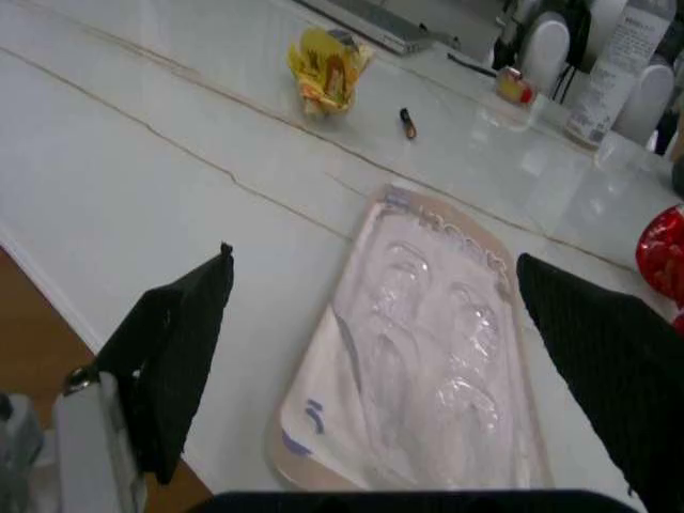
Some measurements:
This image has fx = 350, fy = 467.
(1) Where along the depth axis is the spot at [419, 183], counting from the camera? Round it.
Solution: Approx. 12 in
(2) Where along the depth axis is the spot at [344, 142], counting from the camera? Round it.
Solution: Approx. 12 in
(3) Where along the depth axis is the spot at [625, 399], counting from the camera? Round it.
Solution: Approx. 3 in
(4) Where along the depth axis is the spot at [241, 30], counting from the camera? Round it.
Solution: Approx. 17 in
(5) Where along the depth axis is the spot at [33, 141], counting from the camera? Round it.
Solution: Approx. 8 in
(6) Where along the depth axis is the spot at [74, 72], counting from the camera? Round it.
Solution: Approx. 10 in
